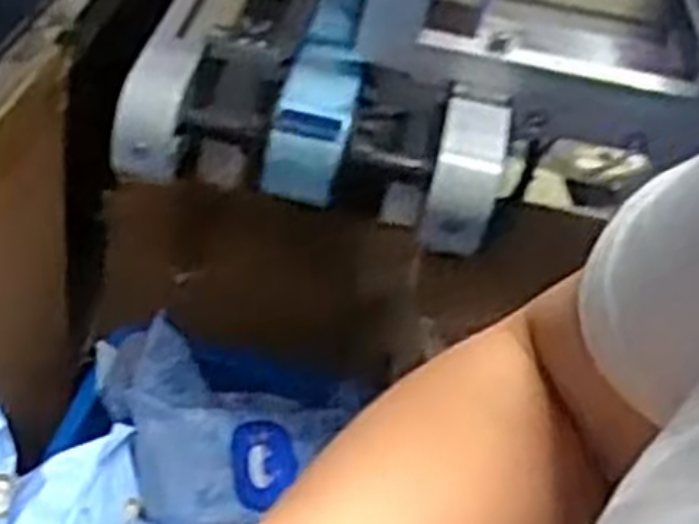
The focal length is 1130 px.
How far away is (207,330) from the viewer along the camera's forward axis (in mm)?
1347

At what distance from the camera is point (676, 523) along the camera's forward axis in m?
0.258

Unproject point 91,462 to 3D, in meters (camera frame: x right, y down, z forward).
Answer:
(-0.171, 0.134, 0.736)

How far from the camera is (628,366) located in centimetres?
35.3

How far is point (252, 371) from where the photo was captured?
1.200m

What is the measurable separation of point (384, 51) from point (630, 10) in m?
0.219

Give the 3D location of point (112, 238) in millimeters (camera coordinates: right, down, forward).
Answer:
(-263, -28, 1240)

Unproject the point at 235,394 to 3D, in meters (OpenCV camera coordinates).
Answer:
(-0.120, 0.139, 1.185)

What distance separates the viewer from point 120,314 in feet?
4.270

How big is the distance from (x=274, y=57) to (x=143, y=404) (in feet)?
1.155

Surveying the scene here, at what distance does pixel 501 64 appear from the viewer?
2.698 feet

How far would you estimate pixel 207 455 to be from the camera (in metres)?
1.008

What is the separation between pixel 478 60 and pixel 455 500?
1.673ft

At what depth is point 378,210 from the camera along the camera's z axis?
4.205 feet

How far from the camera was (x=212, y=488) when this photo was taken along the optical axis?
1.000m

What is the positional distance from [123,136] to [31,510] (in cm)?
26.4
